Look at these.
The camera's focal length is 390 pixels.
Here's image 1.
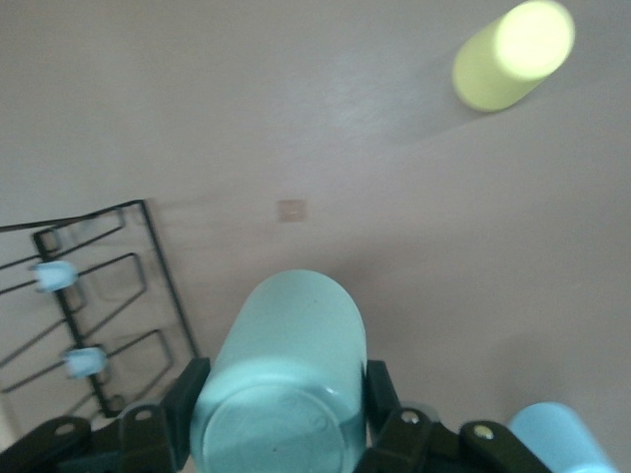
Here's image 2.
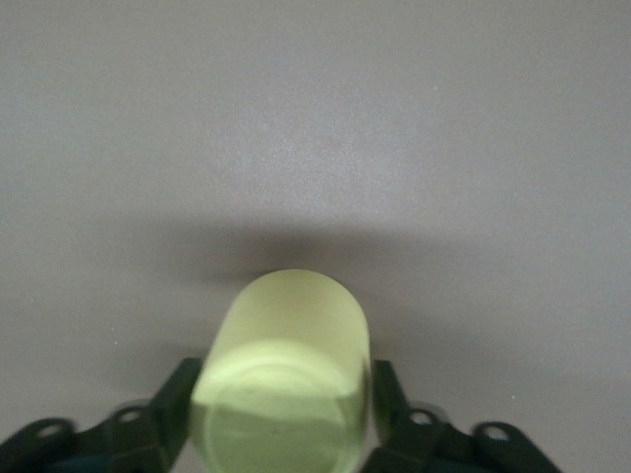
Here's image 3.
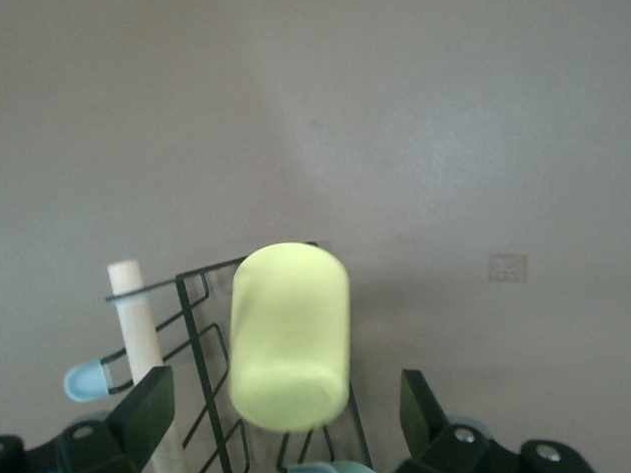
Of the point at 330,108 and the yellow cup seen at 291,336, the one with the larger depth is the point at 330,108.
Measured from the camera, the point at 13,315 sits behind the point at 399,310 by 58 millimetres.
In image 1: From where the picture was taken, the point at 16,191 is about 424 millimetres away.
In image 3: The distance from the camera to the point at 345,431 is 337 millimetres.
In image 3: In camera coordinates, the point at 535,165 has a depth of 308 millimetres.
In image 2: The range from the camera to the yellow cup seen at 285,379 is 118 millimetres.
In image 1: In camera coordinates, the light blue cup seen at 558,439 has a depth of 366 millimetres.
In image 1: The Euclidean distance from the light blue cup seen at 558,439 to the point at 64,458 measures 423 millimetres.
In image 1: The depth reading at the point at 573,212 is 383 millimetres.
